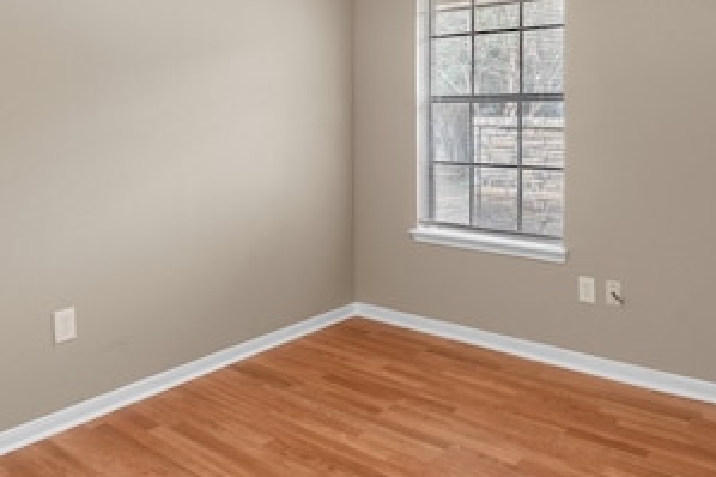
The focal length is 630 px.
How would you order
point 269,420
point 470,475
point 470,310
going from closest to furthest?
point 470,475
point 269,420
point 470,310

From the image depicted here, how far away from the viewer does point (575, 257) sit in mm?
3145

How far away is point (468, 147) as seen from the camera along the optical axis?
3.61 m

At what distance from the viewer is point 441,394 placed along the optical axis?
9.78 feet

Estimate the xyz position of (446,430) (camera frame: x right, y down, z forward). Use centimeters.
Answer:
(37, 75, 266)

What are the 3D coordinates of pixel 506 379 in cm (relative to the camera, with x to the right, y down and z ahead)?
(72, 66, 312)

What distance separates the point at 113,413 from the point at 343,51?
232cm

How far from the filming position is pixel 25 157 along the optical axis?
2.47 metres

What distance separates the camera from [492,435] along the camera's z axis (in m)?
2.61

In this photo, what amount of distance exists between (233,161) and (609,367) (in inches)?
84.1

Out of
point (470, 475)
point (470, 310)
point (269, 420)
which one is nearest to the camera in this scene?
point (470, 475)

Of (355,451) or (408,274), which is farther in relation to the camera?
(408,274)

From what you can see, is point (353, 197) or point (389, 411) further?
point (353, 197)

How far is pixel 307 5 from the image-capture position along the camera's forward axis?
11.6 feet

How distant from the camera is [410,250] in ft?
12.5

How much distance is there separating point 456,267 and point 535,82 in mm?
1121

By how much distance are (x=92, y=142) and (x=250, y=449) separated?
1401 millimetres

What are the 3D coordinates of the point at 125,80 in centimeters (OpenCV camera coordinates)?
(-102, -71, 275)

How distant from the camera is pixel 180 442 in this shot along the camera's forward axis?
8.55ft

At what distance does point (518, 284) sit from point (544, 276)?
0.16m

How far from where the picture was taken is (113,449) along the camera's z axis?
2569mm

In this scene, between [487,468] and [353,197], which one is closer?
[487,468]

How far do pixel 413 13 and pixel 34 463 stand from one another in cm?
283
